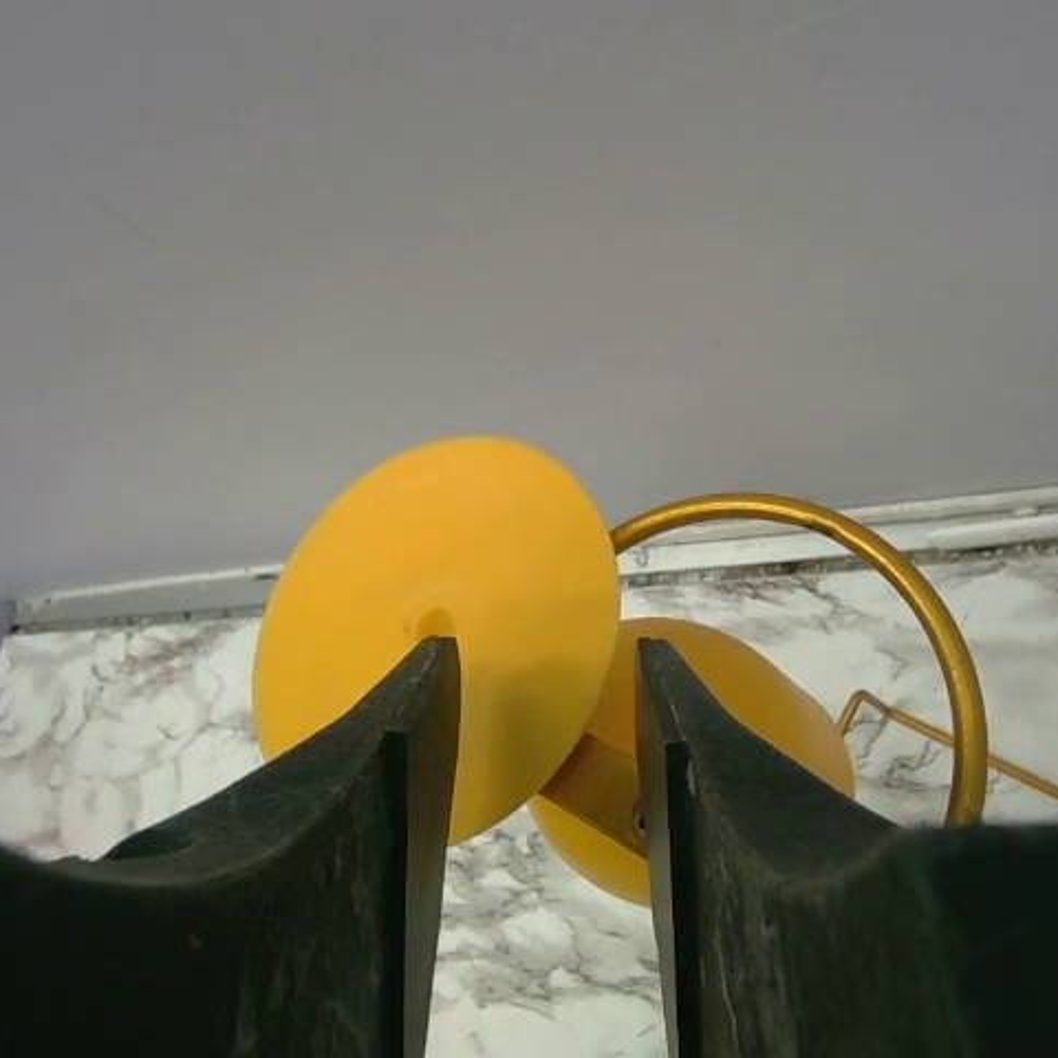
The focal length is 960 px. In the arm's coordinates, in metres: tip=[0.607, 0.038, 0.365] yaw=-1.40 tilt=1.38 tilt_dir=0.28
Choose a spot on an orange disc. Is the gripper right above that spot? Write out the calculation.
Orange disc: pixel (459, 549)
Where the gripper would land: (562, 663)
Error right in the picture ≈ -0.018 m
Error up in the picture ≈ 0.022 m
Picture right, in the arm's axes = (cos(yaw), sin(yaw)) = (cos(-1.40), sin(-1.40)) = (0.170, -0.985)
Picture up, in the arm's axes = (-sin(yaw), cos(yaw)) = (0.985, 0.170)
Move = error right × picture right + error up × picture up = -0.018 × (0.170, -0.985) + 0.022 × (0.985, 0.170) = (0.019, 0.021) m
Goal = tip + move = (0.607, 0.038) + (0.019, 0.021) = (0.626, 0.059) m
Distance to move = √(0.019² + 0.021²) = 0.028 m
Lined up (within 0.02 m)? 0.028 ≥ 0.02, so no
